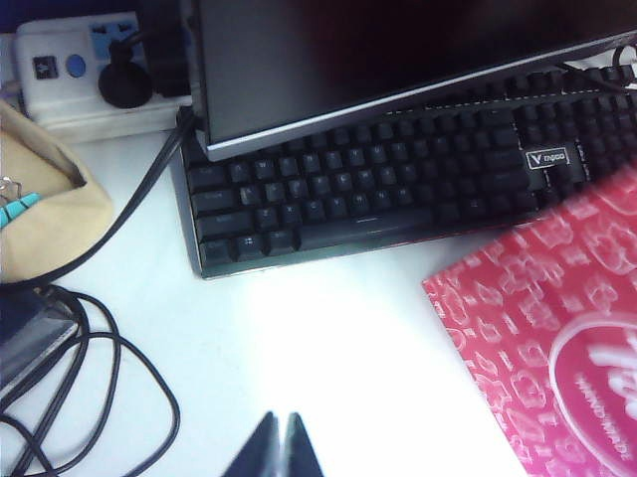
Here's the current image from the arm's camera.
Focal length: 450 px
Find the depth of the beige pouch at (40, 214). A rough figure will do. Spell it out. Twelve inches.
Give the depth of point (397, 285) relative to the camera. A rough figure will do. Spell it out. Fifteen inches.
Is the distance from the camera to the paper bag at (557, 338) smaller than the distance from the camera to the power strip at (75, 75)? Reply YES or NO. YES.
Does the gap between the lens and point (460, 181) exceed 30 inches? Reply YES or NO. NO.
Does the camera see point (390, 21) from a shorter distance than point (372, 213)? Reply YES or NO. YES.
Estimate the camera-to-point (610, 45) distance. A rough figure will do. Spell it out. Thirteen inches.
